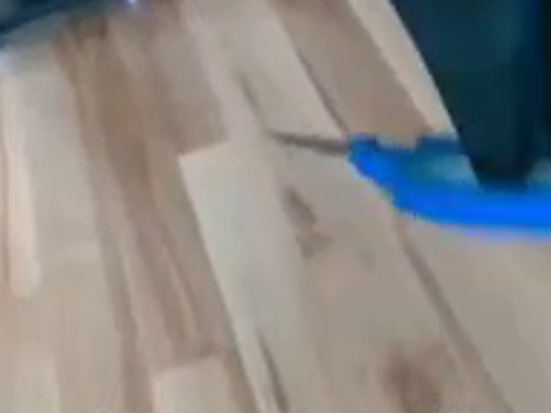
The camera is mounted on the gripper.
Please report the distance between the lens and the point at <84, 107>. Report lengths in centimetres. Looks like 59.5 centimetres.
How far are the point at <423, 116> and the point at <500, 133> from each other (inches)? About 11.3 inches, straight-line.
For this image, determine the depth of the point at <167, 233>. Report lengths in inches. Approximately 19.5 inches.
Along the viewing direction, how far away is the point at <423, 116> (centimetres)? The depth is 51.6 centimetres.
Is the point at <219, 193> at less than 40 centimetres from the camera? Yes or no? no
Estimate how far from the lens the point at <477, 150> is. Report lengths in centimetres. The camera is 23.6 centimetres from the point at <477, 150>.
